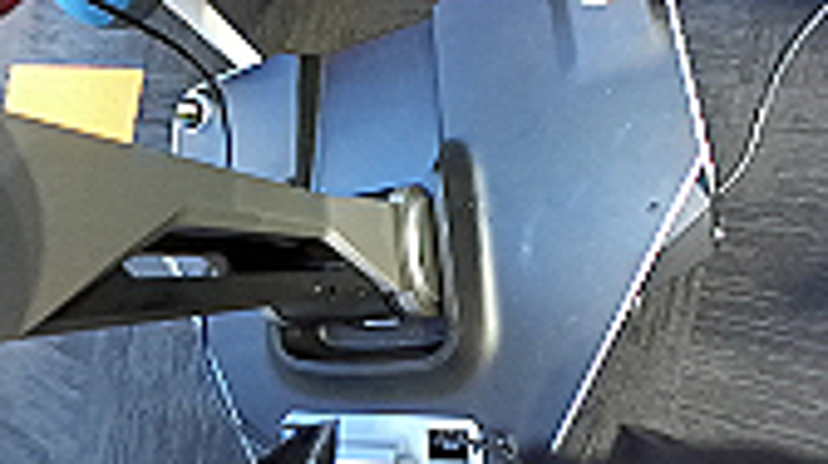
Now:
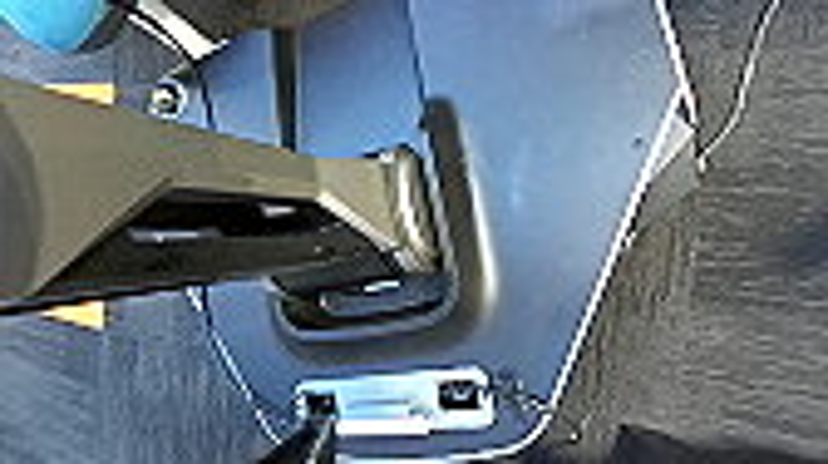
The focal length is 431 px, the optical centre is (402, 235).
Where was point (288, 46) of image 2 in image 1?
[313, 72]
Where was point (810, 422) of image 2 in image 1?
out of view
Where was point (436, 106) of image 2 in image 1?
[451, 150]
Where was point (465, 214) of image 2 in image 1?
[472, 261]
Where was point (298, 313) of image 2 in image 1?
[295, 341]
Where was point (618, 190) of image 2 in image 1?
[630, 253]
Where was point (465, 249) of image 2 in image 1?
[469, 296]
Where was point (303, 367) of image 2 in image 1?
[293, 397]
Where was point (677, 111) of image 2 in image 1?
[697, 179]
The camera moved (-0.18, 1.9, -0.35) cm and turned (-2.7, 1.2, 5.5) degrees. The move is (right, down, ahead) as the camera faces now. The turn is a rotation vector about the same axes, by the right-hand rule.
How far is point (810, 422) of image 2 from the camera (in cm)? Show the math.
Same point in image 1: out of view, so can't triangulate
Estimated depth ~ 52.4 cm
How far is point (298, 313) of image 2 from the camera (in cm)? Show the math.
Same point in image 1: (295, 341)
Lens distortion: small
Corrected for the turn = (295, 341) rotated by (2.7, -1.2, -5.5) degrees = (296, 330)
Shift in y = 330 - 313 = 17 px
Pixels from centre = 330 - 235 = 95 px
Depth = (focal length * move down - pixels from centre * move ahead) / shift = (431 * 1.9 - 95 * (-0.35)) / 17 = (818.9 - (-33.25)) / 17 = 852.15 / 17 = 50.1 cm
